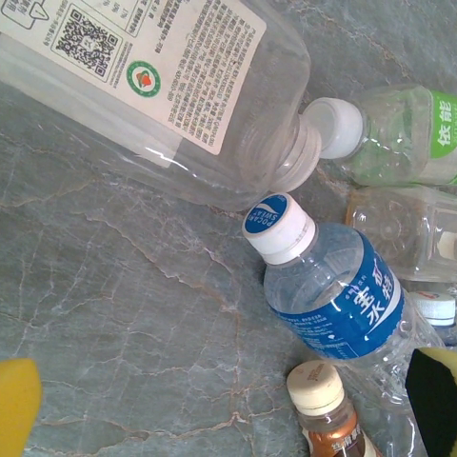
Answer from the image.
Q: Tell me: right or left, which direction moves the gripper away from the green-labelled bottle at pixel column 422, row 133?
A: left
Q: If the brown bottle at pixel column 326, row 409 moves to the left, does it get farther from the gripper?
A: no
Q: Would a 160mm forward shift leave the gripper's fingertips beyond the white label?
A: yes
Q: Which direction, right or left, takes the gripper farther from the white label?
A: right
Q: answer left or right: which way must the blue-labelled bottle at pixel column 336, row 290 move to be horizontally centred in the image?
A: left
